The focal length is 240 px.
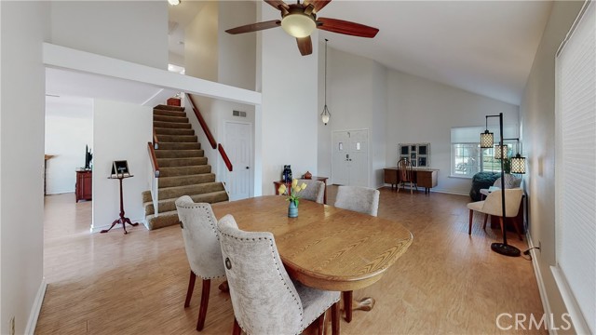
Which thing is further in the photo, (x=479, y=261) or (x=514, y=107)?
(x=514, y=107)

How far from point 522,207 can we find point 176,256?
5173mm

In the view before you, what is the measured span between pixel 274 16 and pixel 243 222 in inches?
157

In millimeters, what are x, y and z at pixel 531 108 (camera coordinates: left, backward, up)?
(-3057, -3082, 775)

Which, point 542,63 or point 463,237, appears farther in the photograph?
point 463,237

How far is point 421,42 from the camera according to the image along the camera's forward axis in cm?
362

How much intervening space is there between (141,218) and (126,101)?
2089 millimetres

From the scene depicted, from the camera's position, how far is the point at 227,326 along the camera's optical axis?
69.1 inches

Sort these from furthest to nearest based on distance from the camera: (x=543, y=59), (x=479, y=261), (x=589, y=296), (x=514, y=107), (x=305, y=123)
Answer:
1. (x=514, y=107)
2. (x=305, y=123)
3. (x=479, y=261)
4. (x=543, y=59)
5. (x=589, y=296)

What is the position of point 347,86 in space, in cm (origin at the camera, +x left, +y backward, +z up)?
(-172, -810, 281)

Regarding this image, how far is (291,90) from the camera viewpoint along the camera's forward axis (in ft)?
15.3

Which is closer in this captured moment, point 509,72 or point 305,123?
point 509,72

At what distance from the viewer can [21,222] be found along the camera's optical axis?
5.03ft

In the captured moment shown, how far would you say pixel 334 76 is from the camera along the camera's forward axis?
335 inches

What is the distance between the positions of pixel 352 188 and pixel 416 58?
385 cm

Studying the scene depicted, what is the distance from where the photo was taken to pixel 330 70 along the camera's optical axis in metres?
8.58

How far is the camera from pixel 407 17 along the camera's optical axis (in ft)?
9.45

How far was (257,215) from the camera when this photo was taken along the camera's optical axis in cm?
204

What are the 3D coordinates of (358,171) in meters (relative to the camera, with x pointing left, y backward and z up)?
(-2.06, -7.95, -0.14)

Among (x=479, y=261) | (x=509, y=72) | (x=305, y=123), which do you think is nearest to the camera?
(x=479, y=261)

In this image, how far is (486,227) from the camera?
3959 mm

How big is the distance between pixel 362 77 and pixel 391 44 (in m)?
3.35

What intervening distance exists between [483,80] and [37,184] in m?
6.56
